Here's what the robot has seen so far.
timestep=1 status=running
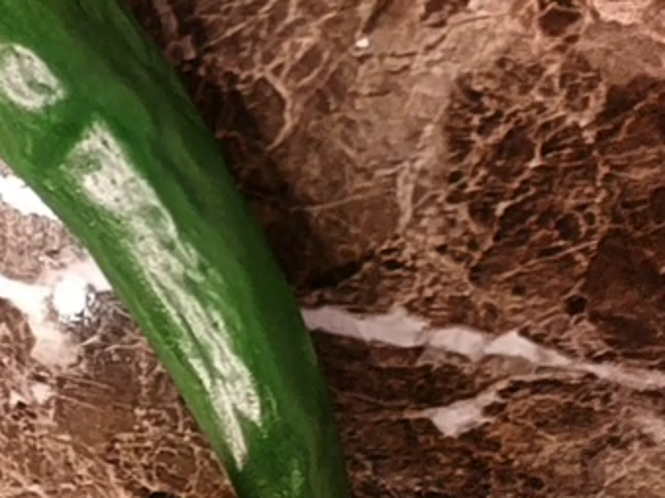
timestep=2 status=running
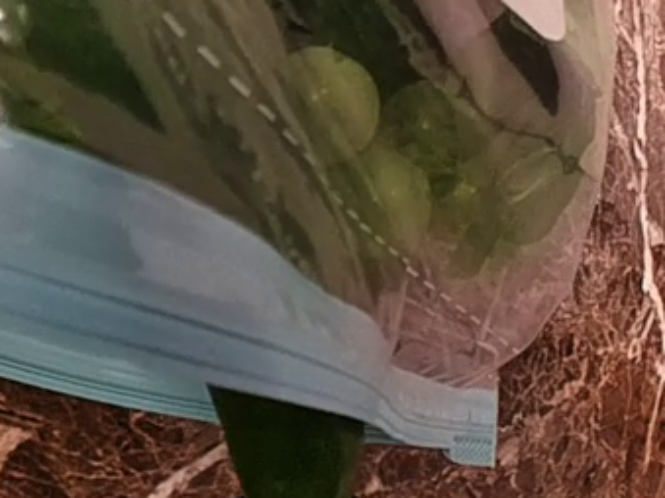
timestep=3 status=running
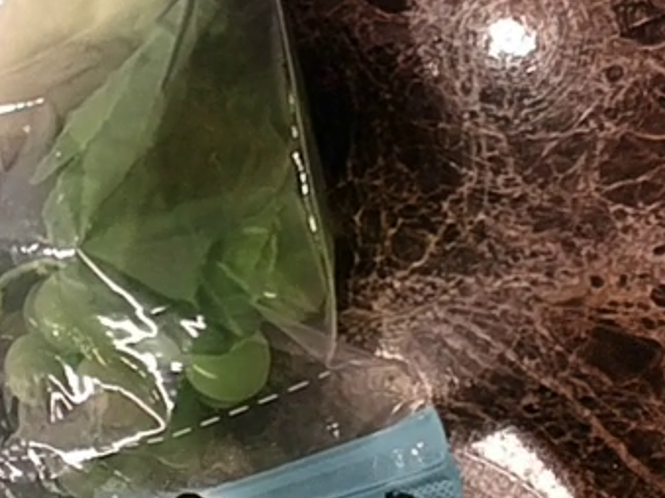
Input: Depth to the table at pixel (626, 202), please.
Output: 4.2 inches
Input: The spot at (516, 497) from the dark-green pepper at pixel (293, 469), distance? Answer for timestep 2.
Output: 5.9 inches
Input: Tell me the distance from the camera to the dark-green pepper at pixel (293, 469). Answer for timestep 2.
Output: 3.5 inches
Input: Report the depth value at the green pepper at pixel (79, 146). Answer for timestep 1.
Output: 3.0 inches
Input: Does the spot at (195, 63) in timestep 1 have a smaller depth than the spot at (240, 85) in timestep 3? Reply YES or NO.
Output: YES
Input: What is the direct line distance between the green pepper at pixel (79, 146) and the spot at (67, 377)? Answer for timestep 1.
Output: 2.4 inches
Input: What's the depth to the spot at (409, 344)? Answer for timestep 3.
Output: 5.3 inches
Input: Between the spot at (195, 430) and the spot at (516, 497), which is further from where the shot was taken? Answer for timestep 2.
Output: the spot at (516, 497)
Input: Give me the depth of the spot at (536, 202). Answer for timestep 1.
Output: 3.7 inches
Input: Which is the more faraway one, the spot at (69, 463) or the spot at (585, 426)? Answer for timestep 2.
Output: the spot at (585, 426)
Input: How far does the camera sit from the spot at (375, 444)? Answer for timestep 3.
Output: 4.2 inches
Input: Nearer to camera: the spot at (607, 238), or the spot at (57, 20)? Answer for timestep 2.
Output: the spot at (57, 20)
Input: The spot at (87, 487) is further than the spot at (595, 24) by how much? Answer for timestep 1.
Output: 1.7 inches
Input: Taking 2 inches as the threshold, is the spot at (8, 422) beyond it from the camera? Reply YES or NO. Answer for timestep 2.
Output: YES
